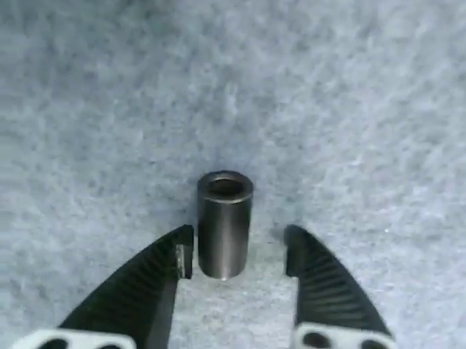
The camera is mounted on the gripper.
**Along its longest axis, how long is the dark sleeve in inches? Tell me briefly.**
close to 1.6 in

**How wide do my fingers need to spread to hold the dark sleeve in inches? Tell me briefly.**
Probably around 0.7 in.

**What's the range from the camera to the dark sleeve in inches? Tell me briefly.**
Depth: 4.1 in.

